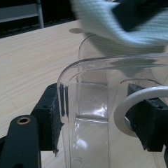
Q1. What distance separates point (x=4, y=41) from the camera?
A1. around 418 mm

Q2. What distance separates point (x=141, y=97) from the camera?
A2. around 81 mm

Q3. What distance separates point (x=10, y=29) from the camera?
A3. around 2068 mm

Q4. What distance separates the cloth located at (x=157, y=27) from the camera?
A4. around 117 mm

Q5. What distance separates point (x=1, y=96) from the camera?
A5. around 251 mm

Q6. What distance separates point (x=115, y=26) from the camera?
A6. around 118 mm

